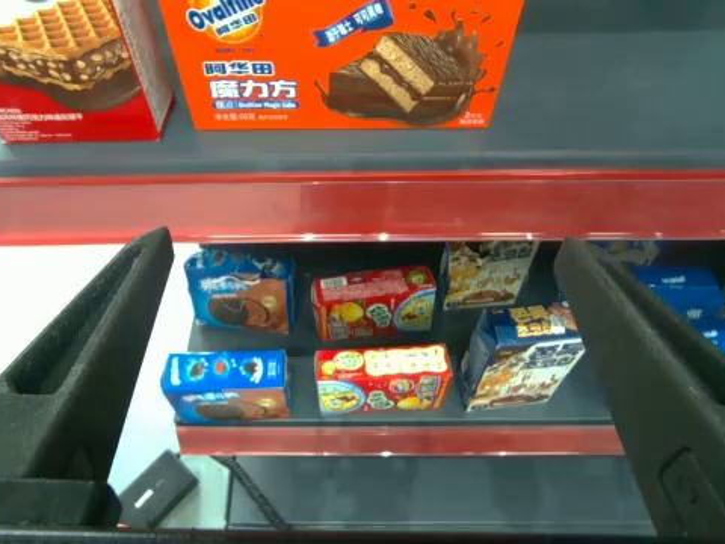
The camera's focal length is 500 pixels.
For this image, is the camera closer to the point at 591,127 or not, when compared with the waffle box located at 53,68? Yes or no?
No
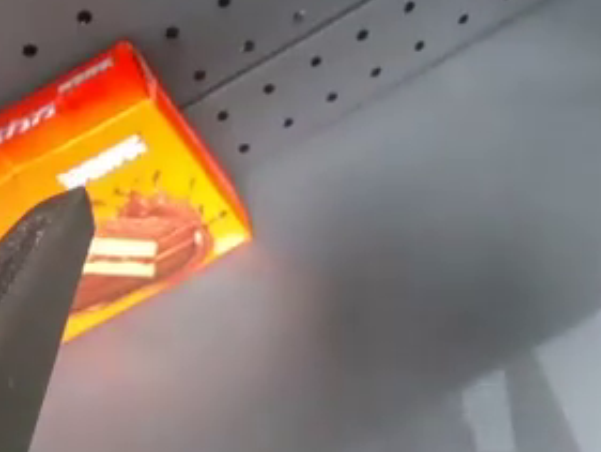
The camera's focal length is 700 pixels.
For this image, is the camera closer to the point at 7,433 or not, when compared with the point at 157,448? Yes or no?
Yes
